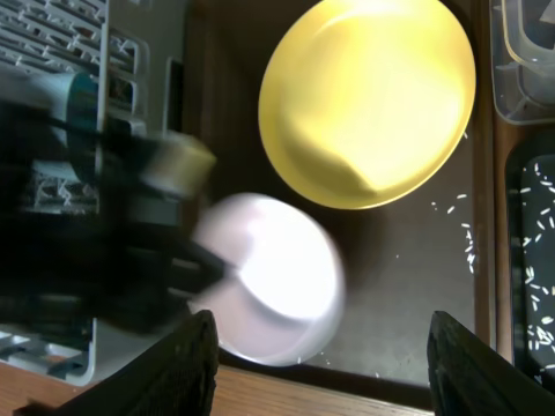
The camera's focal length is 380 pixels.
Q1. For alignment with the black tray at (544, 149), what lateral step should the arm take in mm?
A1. 157 mm right

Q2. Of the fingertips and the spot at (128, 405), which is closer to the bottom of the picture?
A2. the spot at (128, 405)

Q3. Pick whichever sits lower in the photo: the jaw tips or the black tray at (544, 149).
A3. the jaw tips

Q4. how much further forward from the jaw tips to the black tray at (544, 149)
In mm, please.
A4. ~183 mm

